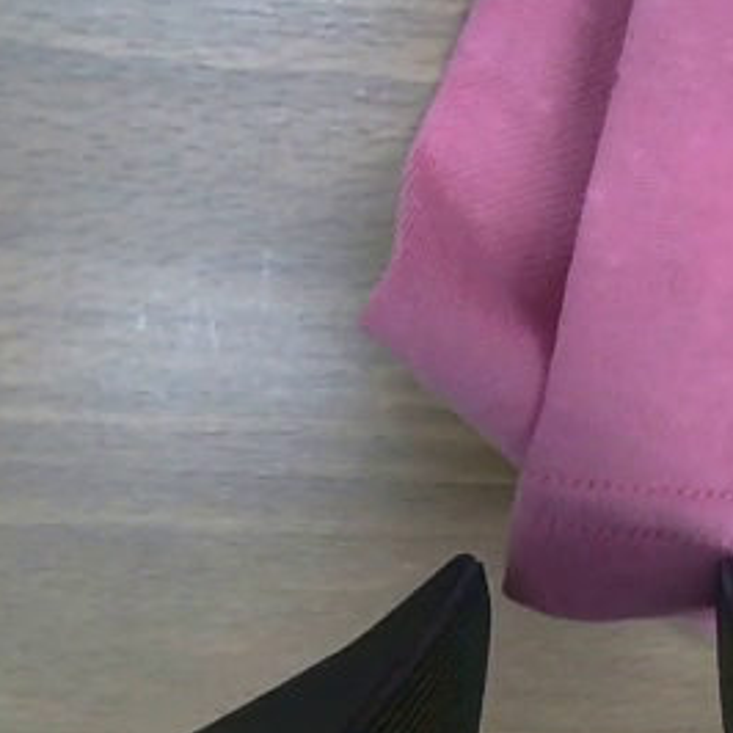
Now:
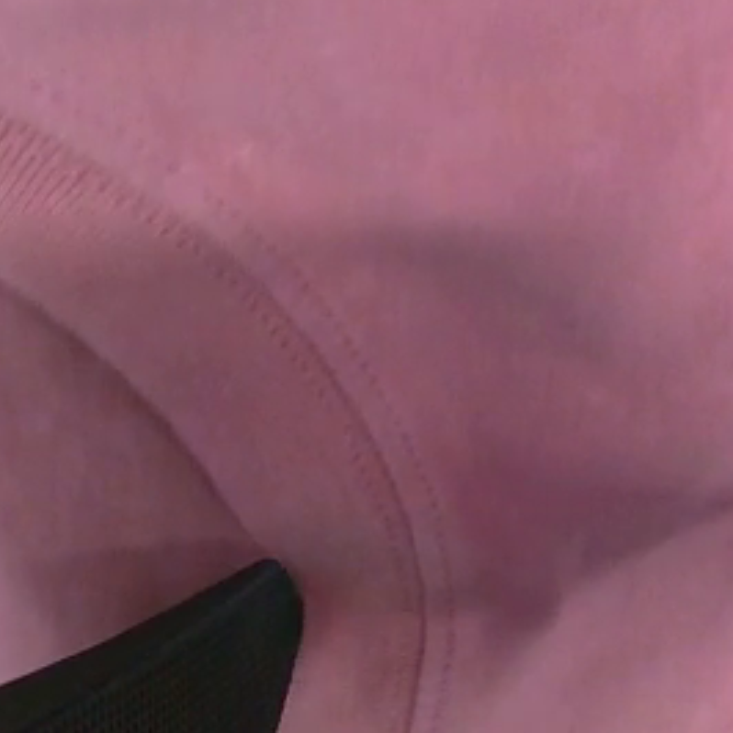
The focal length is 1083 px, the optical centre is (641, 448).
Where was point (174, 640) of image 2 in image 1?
on the gripper
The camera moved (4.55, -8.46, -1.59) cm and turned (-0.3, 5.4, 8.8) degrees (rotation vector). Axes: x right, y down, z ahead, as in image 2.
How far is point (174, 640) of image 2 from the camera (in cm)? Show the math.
Same point in image 1: it moves with the camera, so can't triangulate
Depth ~ 11.3 cm
